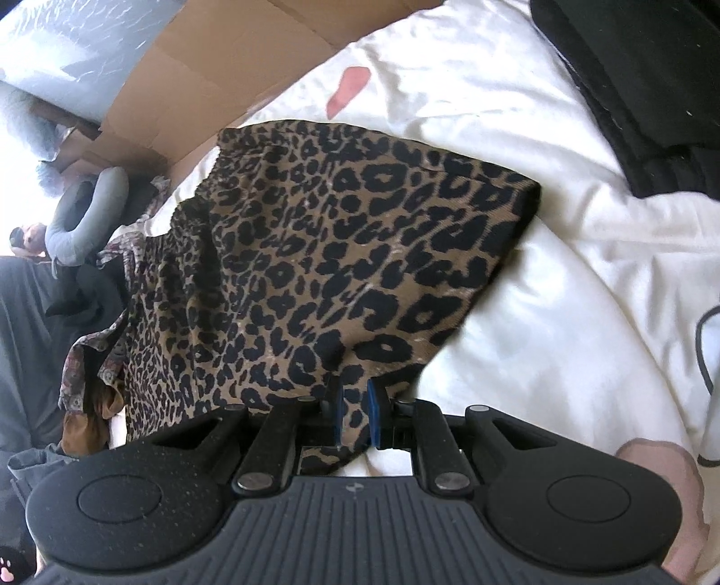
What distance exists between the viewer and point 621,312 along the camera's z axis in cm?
12.1

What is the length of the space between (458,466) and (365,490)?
0.067 ft

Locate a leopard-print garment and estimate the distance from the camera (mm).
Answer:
(341, 269), 236 mm

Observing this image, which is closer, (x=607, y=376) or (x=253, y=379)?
(x=607, y=376)

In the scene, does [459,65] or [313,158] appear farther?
[313,158]

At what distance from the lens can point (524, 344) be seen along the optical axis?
15.3 centimetres

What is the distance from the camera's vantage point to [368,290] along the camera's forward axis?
0.200 metres

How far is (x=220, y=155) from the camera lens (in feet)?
1.200

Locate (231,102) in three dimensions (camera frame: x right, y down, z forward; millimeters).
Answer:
(-212, -342, 457)

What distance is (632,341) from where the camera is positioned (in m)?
0.115

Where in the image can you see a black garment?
(638,90)

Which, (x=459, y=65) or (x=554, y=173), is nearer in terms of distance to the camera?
(x=554, y=173)

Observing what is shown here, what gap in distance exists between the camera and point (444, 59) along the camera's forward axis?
0.227 metres

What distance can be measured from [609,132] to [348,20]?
1.061 feet

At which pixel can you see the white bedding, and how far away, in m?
(562,315), 0.141 m

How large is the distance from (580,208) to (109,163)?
894 millimetres

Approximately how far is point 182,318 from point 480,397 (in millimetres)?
324

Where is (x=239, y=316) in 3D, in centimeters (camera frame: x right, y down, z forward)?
(-10.8, 0.9, 29.2)

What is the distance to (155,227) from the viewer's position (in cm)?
52.0

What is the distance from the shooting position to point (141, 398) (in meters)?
0.399
